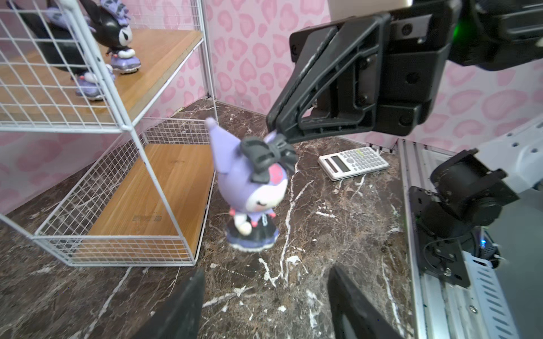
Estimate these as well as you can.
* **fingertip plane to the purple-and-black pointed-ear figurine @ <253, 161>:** 0.01 metres
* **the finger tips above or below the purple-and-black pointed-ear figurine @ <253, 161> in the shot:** below
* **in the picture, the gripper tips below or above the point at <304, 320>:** above
